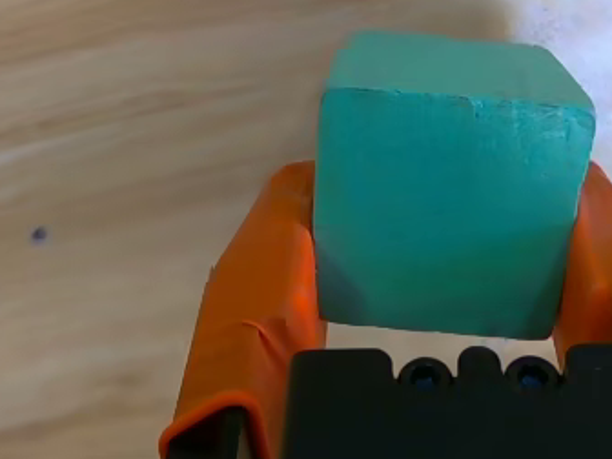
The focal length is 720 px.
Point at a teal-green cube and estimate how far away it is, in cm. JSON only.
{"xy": [454, 141], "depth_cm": 10.6}
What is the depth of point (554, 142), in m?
0.11
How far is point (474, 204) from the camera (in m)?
0.11
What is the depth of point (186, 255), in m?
0.18
